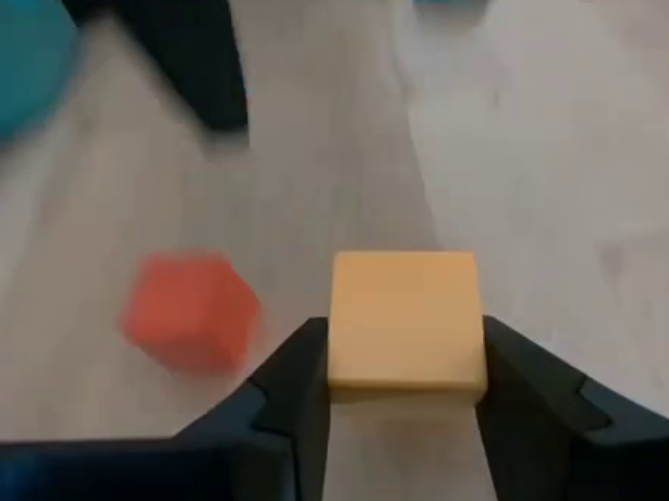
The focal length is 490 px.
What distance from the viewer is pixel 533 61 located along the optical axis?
8.38 inches

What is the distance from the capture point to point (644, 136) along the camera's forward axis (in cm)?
17.1

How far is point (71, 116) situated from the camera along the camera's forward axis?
31.4 centimetres

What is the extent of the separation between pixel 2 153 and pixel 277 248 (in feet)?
0.744

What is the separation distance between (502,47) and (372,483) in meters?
0.195

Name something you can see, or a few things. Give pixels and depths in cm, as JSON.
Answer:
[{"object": "small yellow-orange cube", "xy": [405, 325], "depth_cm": 9.5}]

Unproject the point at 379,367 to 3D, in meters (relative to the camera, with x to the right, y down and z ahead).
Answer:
(0.009, 0.022, 0.092)

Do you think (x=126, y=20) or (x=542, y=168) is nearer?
(x=126, y=20)

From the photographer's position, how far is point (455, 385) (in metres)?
0.089

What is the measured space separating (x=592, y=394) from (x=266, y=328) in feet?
0.398

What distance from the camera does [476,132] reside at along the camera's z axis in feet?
0.649

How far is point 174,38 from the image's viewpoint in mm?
117

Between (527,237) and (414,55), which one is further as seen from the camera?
(414,55)

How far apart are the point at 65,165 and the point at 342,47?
0.167m

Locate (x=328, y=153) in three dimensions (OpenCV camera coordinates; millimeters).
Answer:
(-2, -43, 218)

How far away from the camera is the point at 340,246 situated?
185 mm

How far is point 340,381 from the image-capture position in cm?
9.1

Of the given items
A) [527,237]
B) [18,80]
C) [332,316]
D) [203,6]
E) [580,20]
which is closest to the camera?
[332,316]
